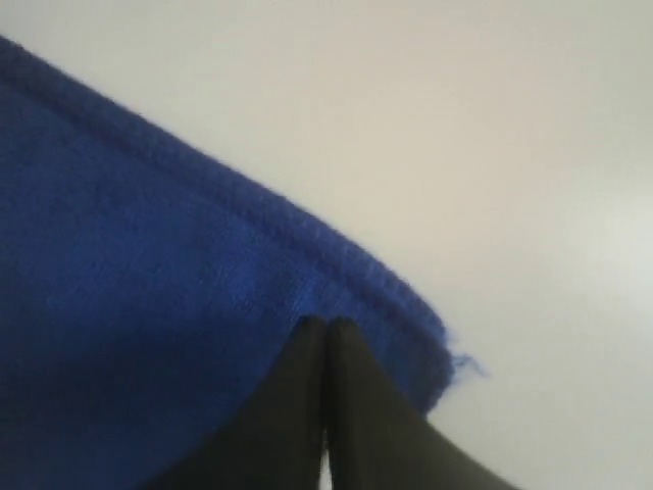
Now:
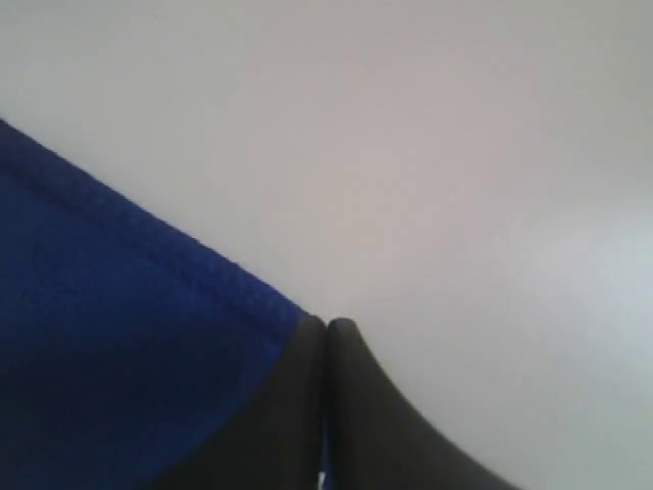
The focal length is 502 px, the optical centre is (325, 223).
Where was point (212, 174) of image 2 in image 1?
[278, 115]
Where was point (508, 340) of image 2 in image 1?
[576, 268]
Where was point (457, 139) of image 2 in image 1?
[517, 69]
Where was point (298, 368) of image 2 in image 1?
on the gripper
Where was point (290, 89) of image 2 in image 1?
[348, 29]
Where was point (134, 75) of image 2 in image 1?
[202, 24]
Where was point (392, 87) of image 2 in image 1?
[448, 21]
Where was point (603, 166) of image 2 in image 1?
out of view
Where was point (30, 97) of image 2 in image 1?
[110, 51]
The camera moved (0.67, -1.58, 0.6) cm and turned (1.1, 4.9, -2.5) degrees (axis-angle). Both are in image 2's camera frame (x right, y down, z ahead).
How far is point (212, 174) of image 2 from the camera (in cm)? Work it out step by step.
Same point in image 1: (278, 115)
Lens distortion: small
With the camera's turn undone = (278, 115) rotated by (-1.1, -4.9, 2.5) degrees = (239, 121)
Shift in y = 121 - 174 = -53 px
Pixels from centre = 121 - 223 = -102 px
Depth = (focal length * move down - pixels from centre * move ahead) / shift = (502 * (-1.58) - (-102) * 0.6) / (-53) = (-793.16 - (-61.2)) / (-53) = -731.96 / (-53) = 13.8 cm
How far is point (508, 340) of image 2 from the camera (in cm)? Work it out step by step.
Same point in image 1: (576, 268)
Lens distortion: small
With the camera's turn undone = (576, 268) rotated by (-1.1, -4.9, 2.5) degrees = (523, 285)
Shift in y = 285 - 340 = -55 px
Pixels from centre = 285 - 223 = 62 px
Depth = (focal length * move down - pixels from centre * move ahead) / shift = (502 * (-1.58) - 62 * 0.6) / (-55) = (-793.16 - 37.2) / (-55) = -830.36 / (-55) = 15.1 cm
